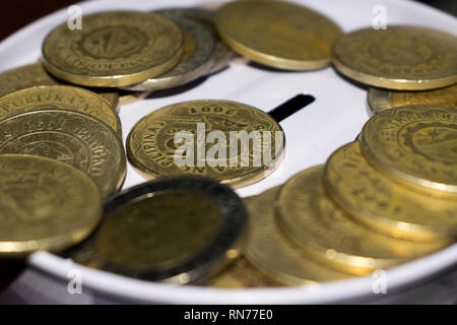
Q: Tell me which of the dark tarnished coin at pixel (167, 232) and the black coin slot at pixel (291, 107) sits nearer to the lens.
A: dark tarnished coin
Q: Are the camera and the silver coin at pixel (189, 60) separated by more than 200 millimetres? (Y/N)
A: N
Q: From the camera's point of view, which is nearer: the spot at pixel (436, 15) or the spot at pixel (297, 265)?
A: spot at pixel (297, 265)
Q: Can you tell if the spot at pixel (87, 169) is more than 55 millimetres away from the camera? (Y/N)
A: Y
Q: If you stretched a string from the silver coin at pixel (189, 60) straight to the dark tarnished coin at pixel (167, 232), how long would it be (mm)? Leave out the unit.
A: 46
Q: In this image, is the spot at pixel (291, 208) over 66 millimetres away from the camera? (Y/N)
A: Y
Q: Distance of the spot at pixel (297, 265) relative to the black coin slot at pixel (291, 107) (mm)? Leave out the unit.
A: 45
